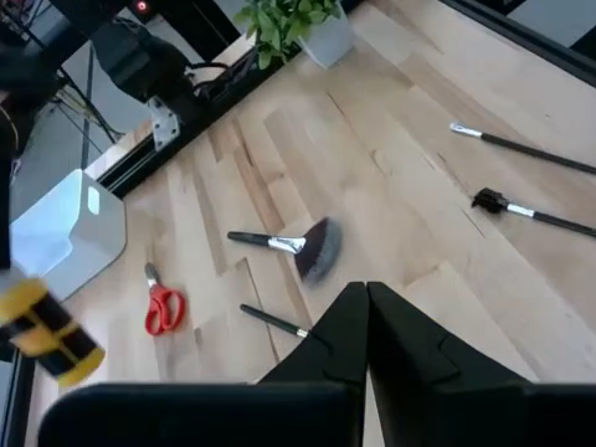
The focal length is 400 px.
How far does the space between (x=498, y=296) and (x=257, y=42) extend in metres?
0.415

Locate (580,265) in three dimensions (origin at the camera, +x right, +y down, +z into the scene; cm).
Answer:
(19.9, 2.9, 26.6)

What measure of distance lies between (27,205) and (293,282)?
12.323 ft

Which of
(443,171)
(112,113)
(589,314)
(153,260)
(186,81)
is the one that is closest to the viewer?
(589,314)

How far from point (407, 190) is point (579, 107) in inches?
6.29

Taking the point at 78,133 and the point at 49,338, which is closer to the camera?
the point at 49,338

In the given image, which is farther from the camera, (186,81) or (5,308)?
(186,81)

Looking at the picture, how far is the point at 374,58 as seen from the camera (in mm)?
505

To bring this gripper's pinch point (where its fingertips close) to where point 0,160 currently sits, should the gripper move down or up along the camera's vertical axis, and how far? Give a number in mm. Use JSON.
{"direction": "up", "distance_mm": 58}

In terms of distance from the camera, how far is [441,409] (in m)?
0.053

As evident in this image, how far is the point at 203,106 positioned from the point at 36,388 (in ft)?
1.497

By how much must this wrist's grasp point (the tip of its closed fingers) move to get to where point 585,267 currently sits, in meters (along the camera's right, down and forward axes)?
(0.182, 0.011, 0.155)

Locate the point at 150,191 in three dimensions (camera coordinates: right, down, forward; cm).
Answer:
(-22.7, -4.9, 64.4)

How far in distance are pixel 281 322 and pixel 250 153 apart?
0.258m

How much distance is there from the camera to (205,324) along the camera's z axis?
0.440 m

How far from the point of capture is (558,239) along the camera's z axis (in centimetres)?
28.2

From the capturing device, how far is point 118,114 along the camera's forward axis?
3.236m

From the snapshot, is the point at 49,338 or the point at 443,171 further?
the point at 443,171

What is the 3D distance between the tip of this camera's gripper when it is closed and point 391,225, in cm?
27.1

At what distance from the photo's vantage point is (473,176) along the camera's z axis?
0.346 m

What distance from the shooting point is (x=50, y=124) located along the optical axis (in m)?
4.169

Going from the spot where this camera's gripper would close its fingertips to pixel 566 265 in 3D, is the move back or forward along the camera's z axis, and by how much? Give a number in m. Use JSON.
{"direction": "forward", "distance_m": 0.162}

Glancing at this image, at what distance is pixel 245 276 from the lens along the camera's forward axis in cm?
44.3

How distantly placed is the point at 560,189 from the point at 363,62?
305mm

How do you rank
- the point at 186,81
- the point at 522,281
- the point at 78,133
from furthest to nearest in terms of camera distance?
1. the point at 78,133
2. the point at 186,81
3. the point at 522,281

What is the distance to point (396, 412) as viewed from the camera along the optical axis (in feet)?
0.243

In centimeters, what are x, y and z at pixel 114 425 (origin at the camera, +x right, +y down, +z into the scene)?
(-1.6, 1.8, 3.7)
